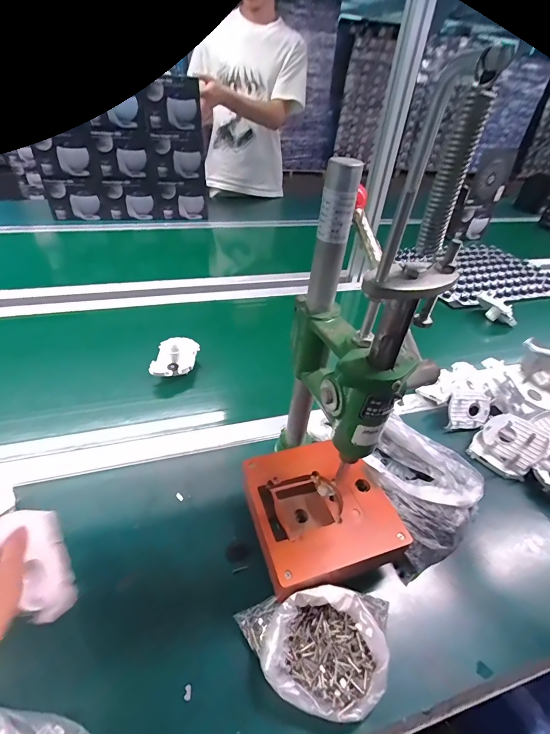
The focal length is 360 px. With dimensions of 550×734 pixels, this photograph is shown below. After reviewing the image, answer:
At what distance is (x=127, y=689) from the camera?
1.028 feet

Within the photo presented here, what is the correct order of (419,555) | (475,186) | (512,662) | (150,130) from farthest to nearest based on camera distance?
(475,186), (150,130), (512,662), (419,555)

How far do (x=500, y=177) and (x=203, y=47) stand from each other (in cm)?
109.2

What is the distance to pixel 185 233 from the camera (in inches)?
52.87

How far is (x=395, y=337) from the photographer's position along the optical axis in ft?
0.87

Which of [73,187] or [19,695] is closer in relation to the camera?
[19,695]

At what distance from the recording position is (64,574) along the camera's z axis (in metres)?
0.34

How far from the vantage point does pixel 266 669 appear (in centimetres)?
30.5

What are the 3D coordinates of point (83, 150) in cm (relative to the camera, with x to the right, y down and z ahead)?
(-56.5, -63.3, 106.2)

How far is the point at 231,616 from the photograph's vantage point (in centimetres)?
36.8

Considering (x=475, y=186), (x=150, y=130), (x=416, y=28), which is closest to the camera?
(x=416, y=28)

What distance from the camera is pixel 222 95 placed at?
118.2cm

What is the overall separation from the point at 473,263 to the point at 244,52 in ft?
3.30

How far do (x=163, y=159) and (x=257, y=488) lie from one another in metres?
1.11

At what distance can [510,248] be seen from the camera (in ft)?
5.30

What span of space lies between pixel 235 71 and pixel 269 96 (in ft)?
0.43

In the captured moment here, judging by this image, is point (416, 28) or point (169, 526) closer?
point (169, 526)

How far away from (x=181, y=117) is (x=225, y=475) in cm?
107.3

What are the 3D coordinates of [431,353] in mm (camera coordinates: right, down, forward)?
(466, -37, 1071)

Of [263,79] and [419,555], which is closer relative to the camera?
[419,555]

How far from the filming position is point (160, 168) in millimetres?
1140

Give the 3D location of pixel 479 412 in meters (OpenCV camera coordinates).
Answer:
(0.332, 0.076, 0.581)

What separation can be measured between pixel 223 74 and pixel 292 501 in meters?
1.43
